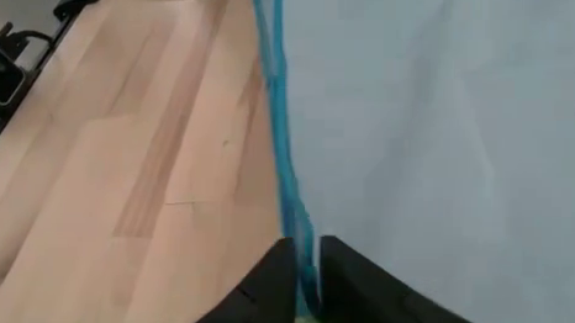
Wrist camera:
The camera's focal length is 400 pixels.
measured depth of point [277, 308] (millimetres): 65
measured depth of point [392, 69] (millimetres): 241
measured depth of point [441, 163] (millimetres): 194
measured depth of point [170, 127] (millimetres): 265
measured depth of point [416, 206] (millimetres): 183
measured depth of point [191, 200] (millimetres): 221
